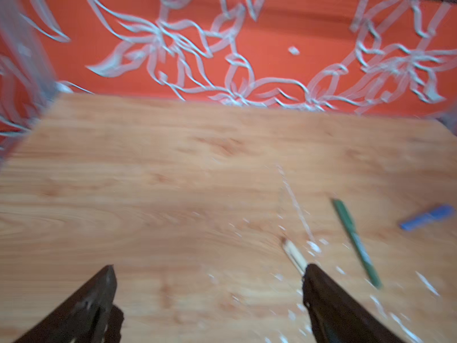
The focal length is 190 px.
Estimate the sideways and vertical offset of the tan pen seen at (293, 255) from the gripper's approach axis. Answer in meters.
right by 0.138 m / down by 0.172 m

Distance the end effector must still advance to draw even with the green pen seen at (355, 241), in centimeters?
17.2 cm

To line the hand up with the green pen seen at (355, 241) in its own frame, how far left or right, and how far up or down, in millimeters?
right by 249 mm / down by 166 mm

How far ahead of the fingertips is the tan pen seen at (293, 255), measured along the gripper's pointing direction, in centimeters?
15.3 cm

